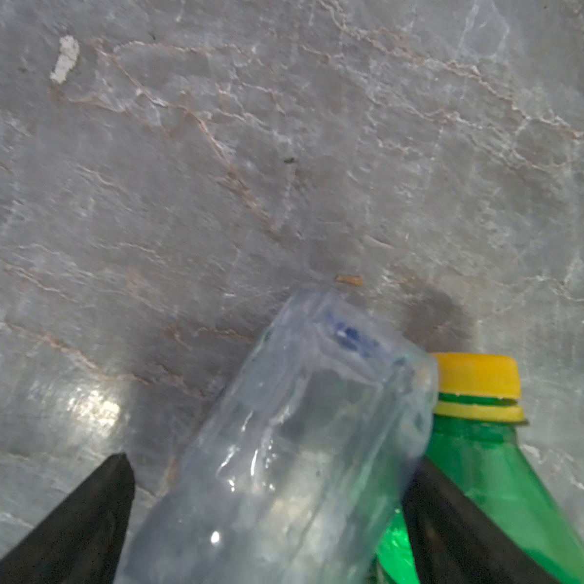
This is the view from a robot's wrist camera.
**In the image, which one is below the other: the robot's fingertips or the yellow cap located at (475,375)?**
the robot's fingertips

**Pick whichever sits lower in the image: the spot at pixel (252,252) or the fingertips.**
the fingertips

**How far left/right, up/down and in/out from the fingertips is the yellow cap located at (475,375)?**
0.071 m to the right, 0.016 m up, 0.021 m forward

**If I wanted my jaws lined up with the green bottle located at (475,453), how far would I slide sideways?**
0.069 m to the right

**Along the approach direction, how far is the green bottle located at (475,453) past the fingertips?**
0.009 m

